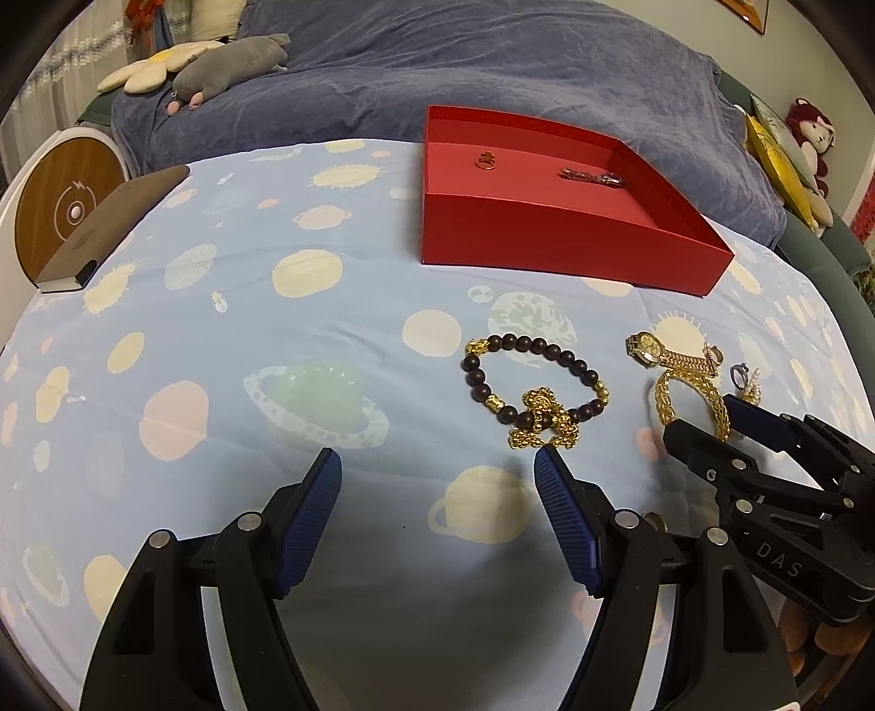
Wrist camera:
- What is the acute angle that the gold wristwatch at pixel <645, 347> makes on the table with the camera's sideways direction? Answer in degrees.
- 0°
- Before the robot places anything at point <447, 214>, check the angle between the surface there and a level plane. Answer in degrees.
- 89°
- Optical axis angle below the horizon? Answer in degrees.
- 54°
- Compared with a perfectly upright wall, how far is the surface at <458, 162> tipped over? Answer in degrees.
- 89°
